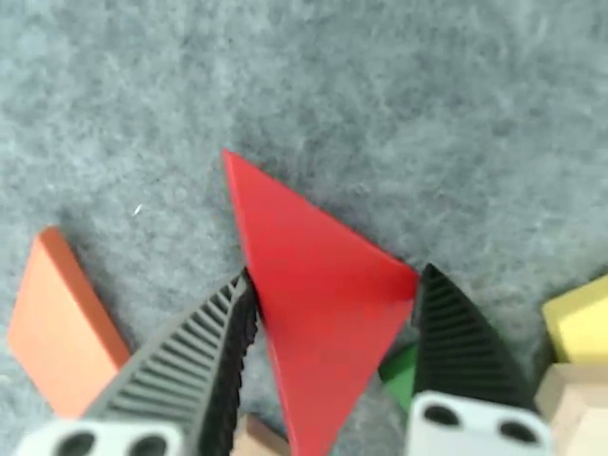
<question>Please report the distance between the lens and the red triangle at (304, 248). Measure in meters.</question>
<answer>0.110m</answer>
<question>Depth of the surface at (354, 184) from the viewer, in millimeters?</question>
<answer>116mm</answer>
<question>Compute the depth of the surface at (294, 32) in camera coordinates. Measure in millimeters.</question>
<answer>102mm</answer>
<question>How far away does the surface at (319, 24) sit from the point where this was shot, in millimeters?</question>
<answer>102mm</answer>
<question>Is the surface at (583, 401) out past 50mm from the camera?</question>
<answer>Yes</answer>
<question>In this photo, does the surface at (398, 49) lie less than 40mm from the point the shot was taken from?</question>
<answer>No</answer>
